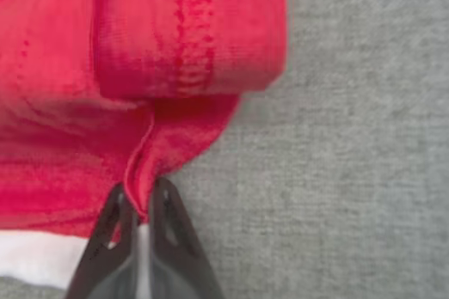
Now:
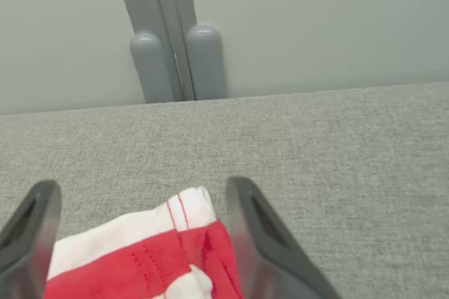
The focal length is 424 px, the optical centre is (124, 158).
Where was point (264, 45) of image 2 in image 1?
out of view
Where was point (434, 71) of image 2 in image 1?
out of view
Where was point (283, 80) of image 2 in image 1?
out of view
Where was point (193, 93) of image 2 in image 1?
out of view
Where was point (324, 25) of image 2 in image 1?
out of view
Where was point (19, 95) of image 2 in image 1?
out of view
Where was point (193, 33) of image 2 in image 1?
out of view
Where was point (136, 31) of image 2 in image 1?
out of view
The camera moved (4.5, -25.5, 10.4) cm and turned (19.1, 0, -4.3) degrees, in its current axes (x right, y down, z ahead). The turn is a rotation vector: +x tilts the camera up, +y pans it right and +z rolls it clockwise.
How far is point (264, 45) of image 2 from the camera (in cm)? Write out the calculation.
In image 1: out of view, so can't triangulate
Estimated depth ≈ 46.8 cm
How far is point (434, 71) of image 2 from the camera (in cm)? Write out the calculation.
In image 1: out of view, so can't triangulate
Estimated depth ≈ 43.7 cm
